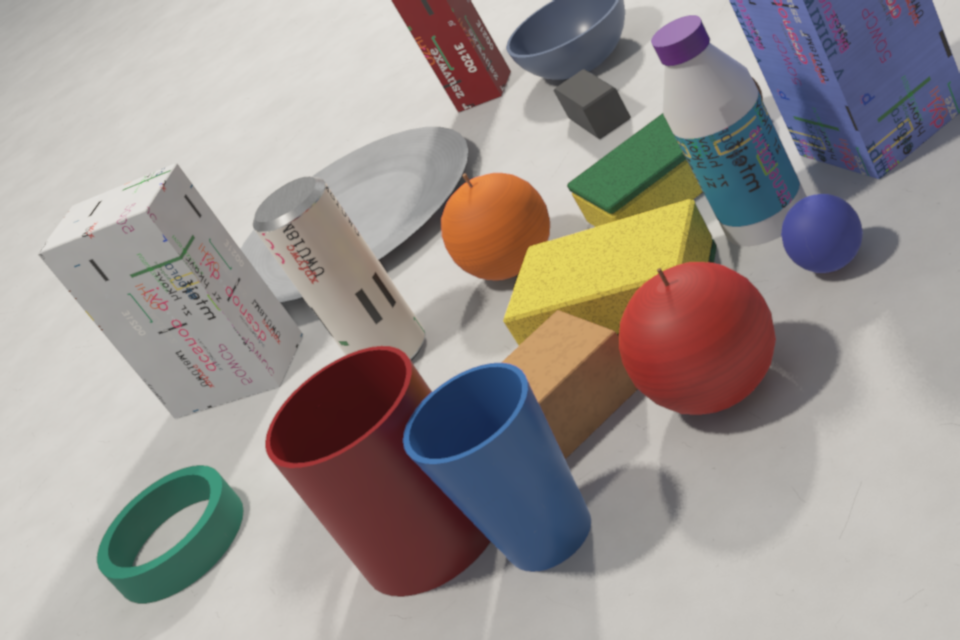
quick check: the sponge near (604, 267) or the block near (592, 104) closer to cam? Closer: the sponge
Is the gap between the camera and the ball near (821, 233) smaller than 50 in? yep
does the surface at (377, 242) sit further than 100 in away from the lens nope
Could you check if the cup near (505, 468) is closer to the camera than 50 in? yep
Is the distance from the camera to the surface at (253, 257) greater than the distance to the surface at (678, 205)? yep
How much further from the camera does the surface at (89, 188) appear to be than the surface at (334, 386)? Around 31.7 in, I think.
